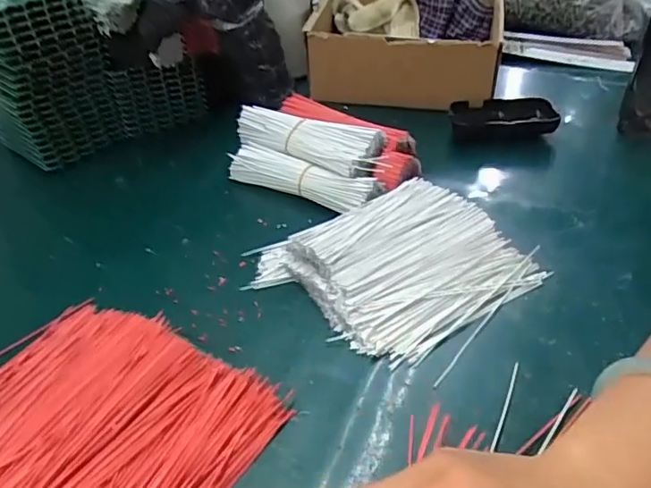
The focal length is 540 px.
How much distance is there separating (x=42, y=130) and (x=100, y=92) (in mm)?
73

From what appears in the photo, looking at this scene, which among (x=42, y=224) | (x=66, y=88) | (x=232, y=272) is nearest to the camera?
(x=232, y=272)

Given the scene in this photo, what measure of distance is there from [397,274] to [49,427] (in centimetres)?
24.0

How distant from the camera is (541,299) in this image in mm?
396

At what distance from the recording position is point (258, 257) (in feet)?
1.453

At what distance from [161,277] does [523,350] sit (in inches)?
10.83

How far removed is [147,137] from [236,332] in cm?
32.6

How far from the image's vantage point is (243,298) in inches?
16.31

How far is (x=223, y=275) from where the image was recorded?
1.422ft

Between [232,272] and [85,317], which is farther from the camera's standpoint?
[232,272]

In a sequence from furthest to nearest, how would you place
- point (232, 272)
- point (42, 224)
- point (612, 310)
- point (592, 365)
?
point (42, 224) > point (232, 272) > point (612, 310) > point (592, 365)

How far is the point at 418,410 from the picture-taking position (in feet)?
1.074

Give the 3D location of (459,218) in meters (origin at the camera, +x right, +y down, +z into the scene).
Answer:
(0.108, -0.021, 0.440)

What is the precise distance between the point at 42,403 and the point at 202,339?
106mm

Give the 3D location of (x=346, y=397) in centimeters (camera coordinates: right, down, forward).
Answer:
(1.3, 9.5, 33.9)

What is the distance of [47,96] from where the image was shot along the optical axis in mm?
532

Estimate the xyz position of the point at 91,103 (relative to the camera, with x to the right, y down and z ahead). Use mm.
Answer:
(-244, -147, 569)

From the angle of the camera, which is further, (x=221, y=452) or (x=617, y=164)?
(x=617, y=164)

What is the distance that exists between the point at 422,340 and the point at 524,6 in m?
0.616

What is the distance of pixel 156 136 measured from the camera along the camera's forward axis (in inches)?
24.54

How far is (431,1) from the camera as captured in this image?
668mm

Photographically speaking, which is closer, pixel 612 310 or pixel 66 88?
pixel 612 310

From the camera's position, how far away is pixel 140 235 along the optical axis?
1.561ft
